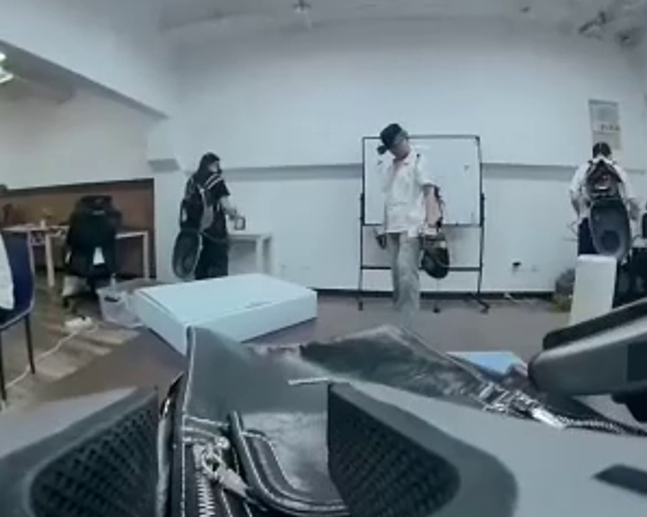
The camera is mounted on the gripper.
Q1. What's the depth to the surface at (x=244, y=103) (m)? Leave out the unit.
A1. 3.388

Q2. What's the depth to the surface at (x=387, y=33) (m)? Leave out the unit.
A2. 3.179

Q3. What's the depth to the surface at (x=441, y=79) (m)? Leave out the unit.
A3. 3.233

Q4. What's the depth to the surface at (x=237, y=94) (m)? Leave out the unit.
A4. 3.374

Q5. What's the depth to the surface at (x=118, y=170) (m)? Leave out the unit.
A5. 3.609

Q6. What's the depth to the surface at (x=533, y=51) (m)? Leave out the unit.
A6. 3.114

